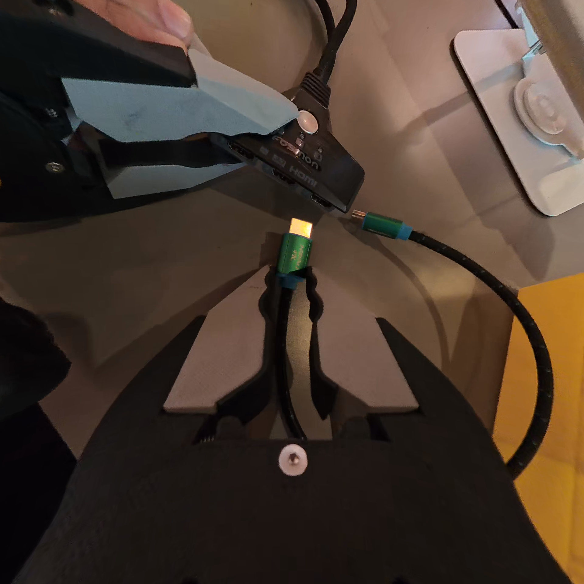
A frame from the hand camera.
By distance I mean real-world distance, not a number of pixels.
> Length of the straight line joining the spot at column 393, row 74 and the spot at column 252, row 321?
281 millimeters
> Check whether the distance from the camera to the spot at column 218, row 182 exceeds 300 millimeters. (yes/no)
no
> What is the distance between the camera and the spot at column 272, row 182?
177 millimeters
